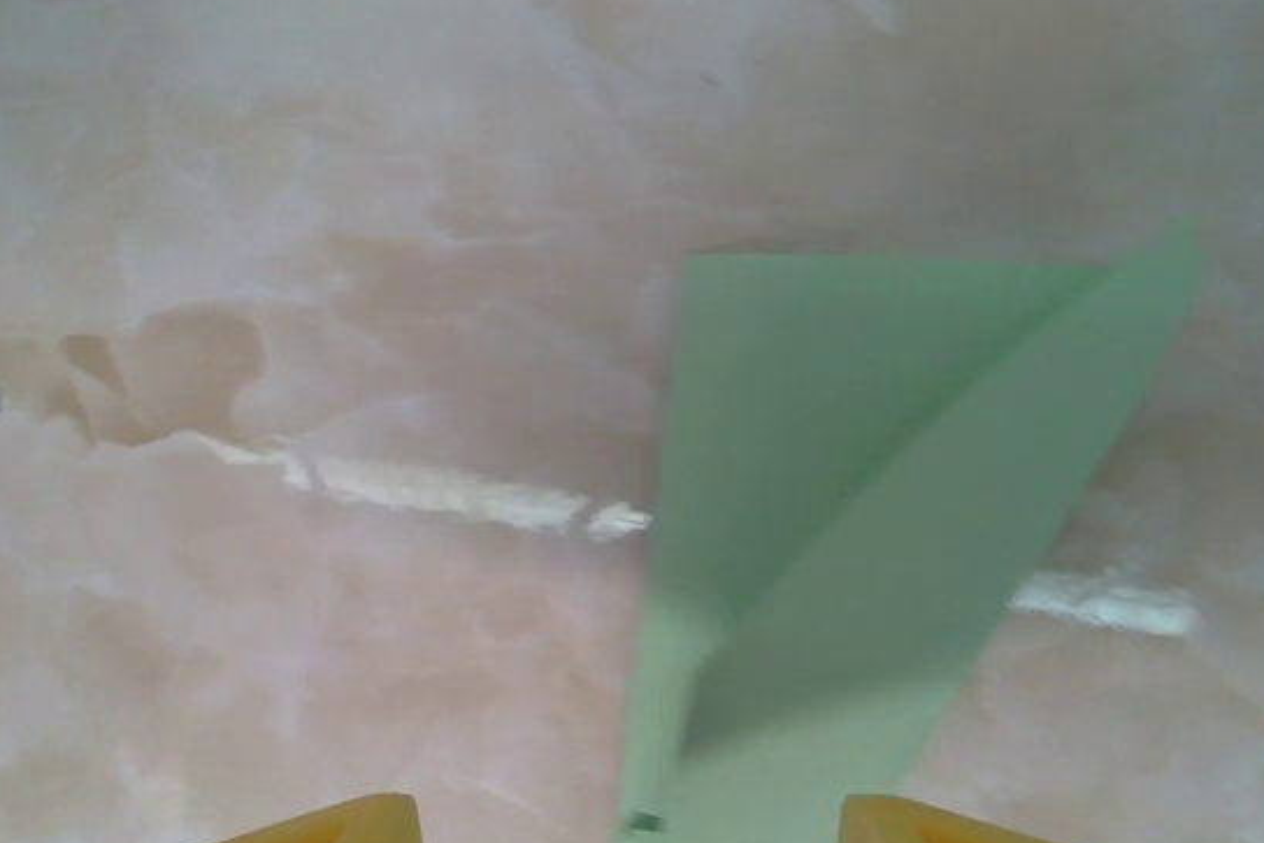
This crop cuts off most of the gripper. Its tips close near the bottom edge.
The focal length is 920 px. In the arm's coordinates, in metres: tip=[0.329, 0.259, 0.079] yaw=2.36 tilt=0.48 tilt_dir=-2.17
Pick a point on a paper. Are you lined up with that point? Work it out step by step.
Paper: at (891, 426)
Where the gripper would land: (666, 697)
Offset right in the picture ≈ 0.040 m
Offset up in the picture ≈ 0.049 m
Picture right, in the arm's axes = (cos(yaw), sin(yaw)) = (cos(2.36), sin(2.36)) = (-0.710, 0.704)
Picture up, in the arm's axes = (-sin(yaw), cos(yaw)) = (-0.704, -0.710)
Move = offset right · picture right + offset up · picture up = 0.040 · (-0.710, 0.704) + 0.049 · (-0.704, -0.710) = (-0.063, -0.007) m
Target = tip + move = (0.329, 0.259) + (-0.063, -0.007) = (0.266, 0.252) m
Length of the move = √((-0.063)² + (-0.007)²) = 0.063 m
Lined up (within 0.02 m)? 0.063 ≥ 0.02, so no
